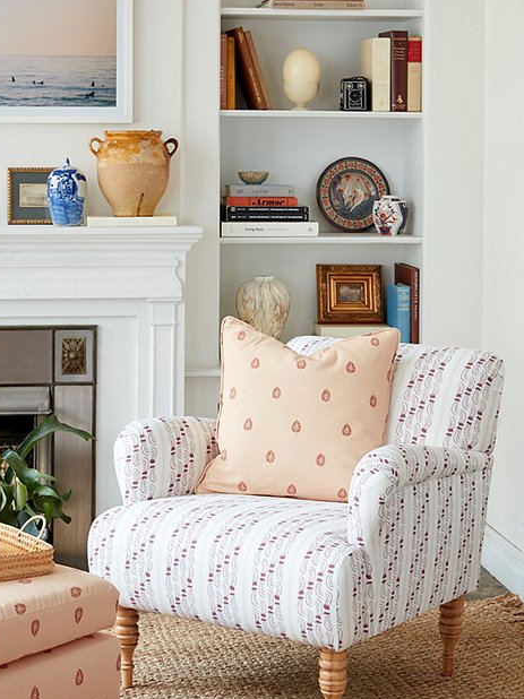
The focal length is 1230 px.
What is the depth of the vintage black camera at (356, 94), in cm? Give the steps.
Edge pixels: (355, 76), (355, 112)
Real size ≈ 12.1 cm
Size in pixels = 112 − 76 = 36 px
Depth = focal length × real size ÷ size in pixels = 1230 × 12.1 ÷ 36 = 413.4 cm
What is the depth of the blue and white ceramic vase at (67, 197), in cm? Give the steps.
Edge pixels: (67, 158), (66, 227)
Real size ≈ 21.6 cm
Size in pixels = √((67 − 66)² + (227 − 158)²) = 69 px
Depth = focal length × real size ÷ size in pixels = 1230 × 21.6 ÷ 69 = 385.0 cm
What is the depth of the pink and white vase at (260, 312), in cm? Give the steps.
Edge pixels: (272, 275), (272, 337)
Real size ≈ 20.9 cm
Size in pixels = 337 − 275 = 62 px
Depth = focal length × real size ÷ size in pixels = 1230 × 20.9 ÷ 62 = 414.6 cm
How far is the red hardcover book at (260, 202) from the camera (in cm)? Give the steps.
Edge pixels: (224, 201), (298, 201)
Real size ≈ 25.0 cm
Size in pixels = 298 − 224 = 74 px
Depth = focal length × real size ÷ size in pixels = 1230 × 25.0 ÷ 74 = 415.5 cm
